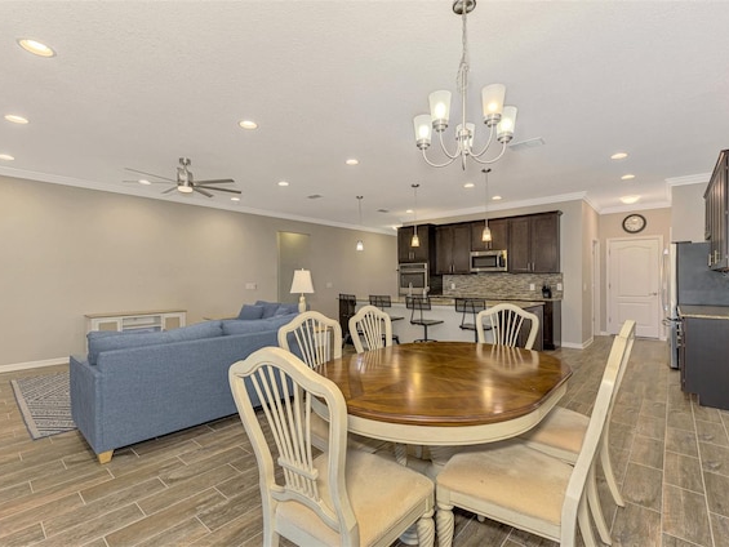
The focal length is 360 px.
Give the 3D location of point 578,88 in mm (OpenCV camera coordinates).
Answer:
(1618, -1402, 2752)

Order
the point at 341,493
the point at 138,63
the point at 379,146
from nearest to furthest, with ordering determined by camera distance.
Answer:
1. the point at 341,493
2. the point at 138,63
3. the point at 379,146

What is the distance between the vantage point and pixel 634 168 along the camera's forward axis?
486 cm

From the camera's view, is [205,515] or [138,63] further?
[138,63]

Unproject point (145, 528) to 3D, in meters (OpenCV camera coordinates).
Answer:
(-1.15, 1.34, 1.84)

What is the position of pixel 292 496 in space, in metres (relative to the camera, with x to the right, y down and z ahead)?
(-0.27, 0.81, 1.30)

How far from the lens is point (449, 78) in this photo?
8.45 ft

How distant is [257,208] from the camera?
24.0 ft

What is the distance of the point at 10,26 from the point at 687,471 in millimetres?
5019

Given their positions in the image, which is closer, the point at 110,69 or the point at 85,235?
the point at 110,69

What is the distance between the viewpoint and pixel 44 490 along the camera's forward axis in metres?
2.16

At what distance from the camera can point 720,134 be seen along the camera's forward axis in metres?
3.74

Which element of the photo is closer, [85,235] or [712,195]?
[712,195]

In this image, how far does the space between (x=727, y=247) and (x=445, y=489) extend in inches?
152

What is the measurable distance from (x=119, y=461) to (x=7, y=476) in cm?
65

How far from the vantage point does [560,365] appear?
212cm

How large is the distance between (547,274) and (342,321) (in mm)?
3950

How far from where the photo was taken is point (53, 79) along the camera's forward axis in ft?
8.31

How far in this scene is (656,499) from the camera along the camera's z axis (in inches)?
83.7

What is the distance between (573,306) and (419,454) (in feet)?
17.4

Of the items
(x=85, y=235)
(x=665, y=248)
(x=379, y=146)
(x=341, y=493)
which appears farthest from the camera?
(x=665, y=248)

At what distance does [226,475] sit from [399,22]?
9.81 ft

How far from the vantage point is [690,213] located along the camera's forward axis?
5.34 m
